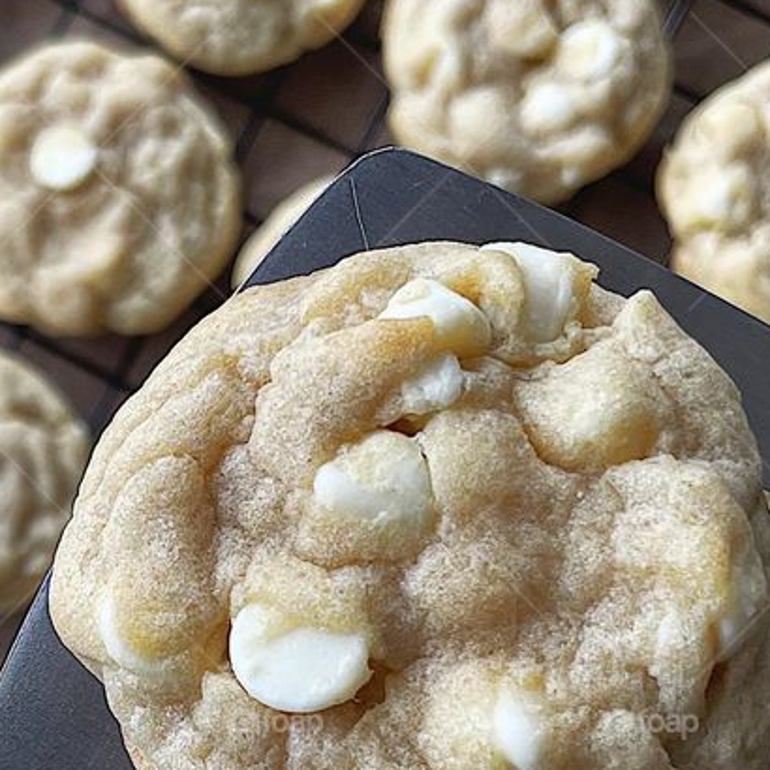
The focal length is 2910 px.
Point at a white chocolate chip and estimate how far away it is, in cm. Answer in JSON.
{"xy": [295, 662], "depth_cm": 23.7}
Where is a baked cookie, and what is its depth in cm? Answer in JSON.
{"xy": [434, 598], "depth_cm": 23.8}
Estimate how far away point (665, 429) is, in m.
0.244
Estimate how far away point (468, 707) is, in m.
0.237
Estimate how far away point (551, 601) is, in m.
0.240
